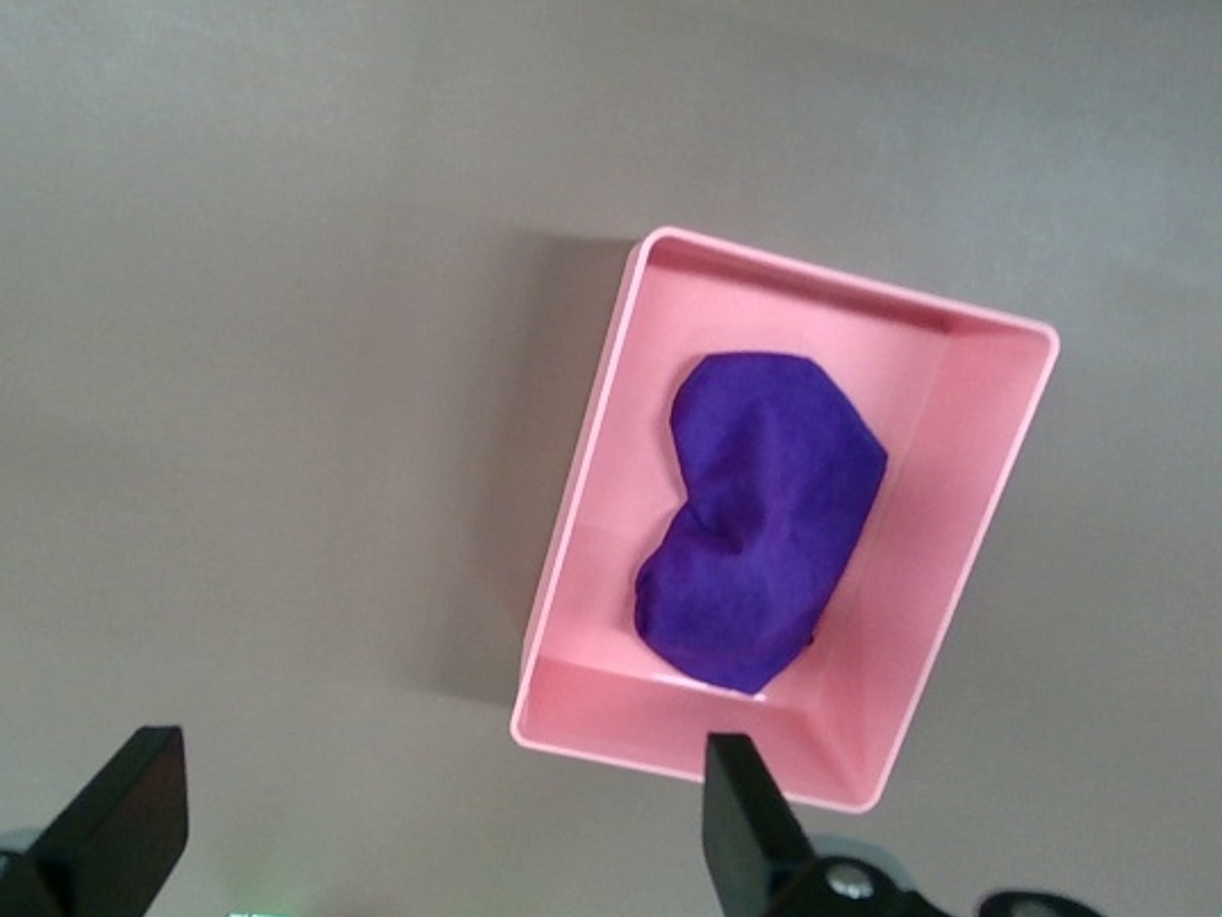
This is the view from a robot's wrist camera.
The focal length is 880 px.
| measured depth of the cloth | 57 cm. |
| length (the cloth) | 23 cm. |
| breadth of the cloth | 12 cm. |
